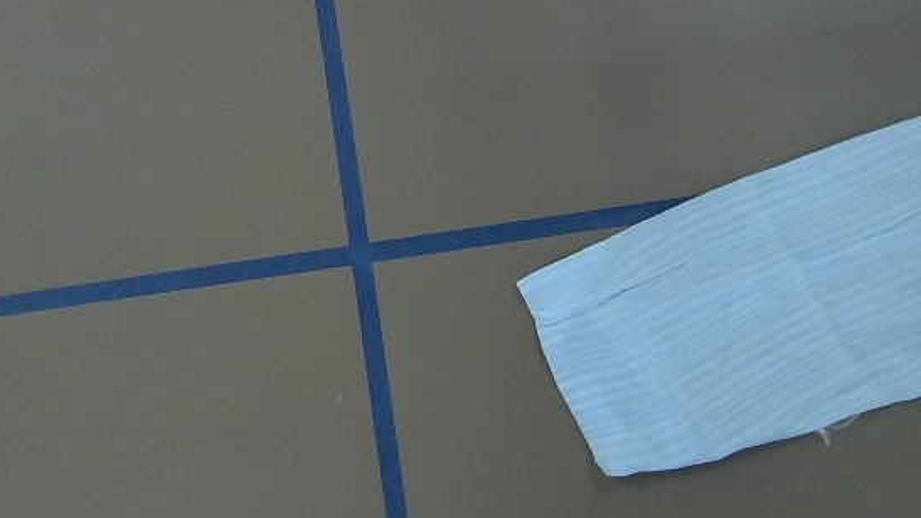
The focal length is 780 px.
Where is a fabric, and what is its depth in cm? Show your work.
Location: (750, 317)
Edges: (715, 190), (799, 433)
Apparent span = sqrt((799 - 715)^2 + (433 - 190)^2) = 257 px
Actual span: about 12.0 cm
Distance from the camera = focal length * actual span / apparent span = 780 * 12.0 / 257 = 36.4 cm
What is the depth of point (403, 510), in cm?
36.4
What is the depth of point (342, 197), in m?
0.390
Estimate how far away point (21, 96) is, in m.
0.400
